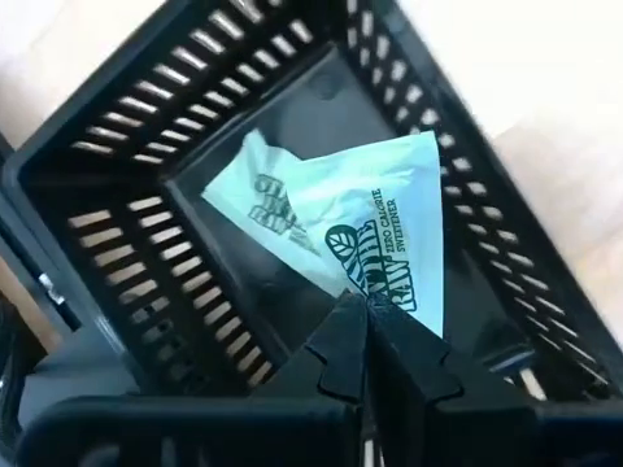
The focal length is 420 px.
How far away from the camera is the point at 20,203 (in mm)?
120

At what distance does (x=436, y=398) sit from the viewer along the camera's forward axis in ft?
0.190

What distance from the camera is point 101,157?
0.133 metres

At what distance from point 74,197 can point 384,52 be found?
0.335 feet

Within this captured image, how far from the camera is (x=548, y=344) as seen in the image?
13.0 cm

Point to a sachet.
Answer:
(378,227)

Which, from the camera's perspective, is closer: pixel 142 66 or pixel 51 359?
pixel 142 66

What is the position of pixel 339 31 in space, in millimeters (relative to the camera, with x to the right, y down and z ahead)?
(9, -64, 134)

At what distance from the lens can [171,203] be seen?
0.537 feet

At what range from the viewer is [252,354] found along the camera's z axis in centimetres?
16.0

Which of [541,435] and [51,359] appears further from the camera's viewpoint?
[51,359]

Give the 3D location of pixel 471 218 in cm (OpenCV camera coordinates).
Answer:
(4.7, -0.4, 12.4)

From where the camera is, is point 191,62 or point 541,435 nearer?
point 541,435

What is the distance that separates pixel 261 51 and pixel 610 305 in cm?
14.1

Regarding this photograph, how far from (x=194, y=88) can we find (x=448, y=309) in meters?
0.113

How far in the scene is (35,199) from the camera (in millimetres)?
121

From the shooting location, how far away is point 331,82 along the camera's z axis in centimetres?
14.5

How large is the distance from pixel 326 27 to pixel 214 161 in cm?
6.2
